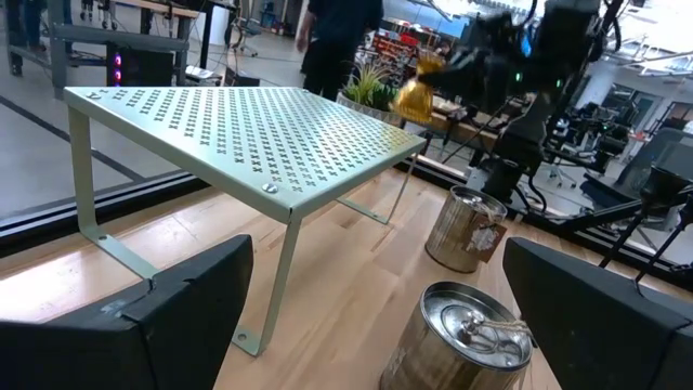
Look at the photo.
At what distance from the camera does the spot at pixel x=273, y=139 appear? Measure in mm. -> 298
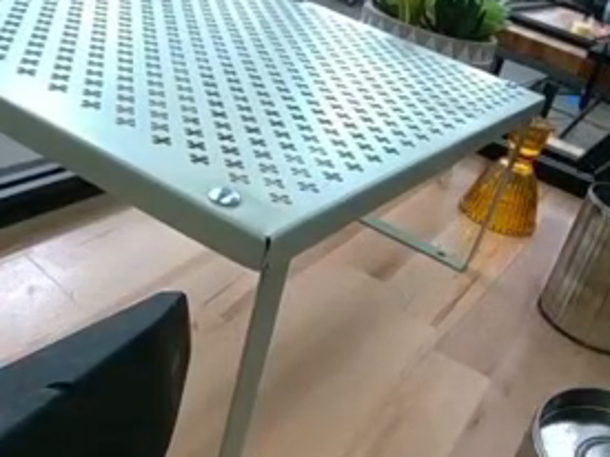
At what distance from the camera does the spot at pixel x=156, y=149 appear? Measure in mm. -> 235
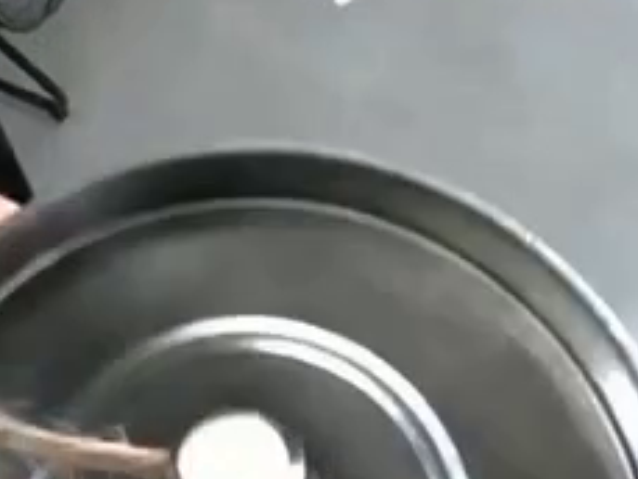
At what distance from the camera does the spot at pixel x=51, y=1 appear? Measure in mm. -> 1501
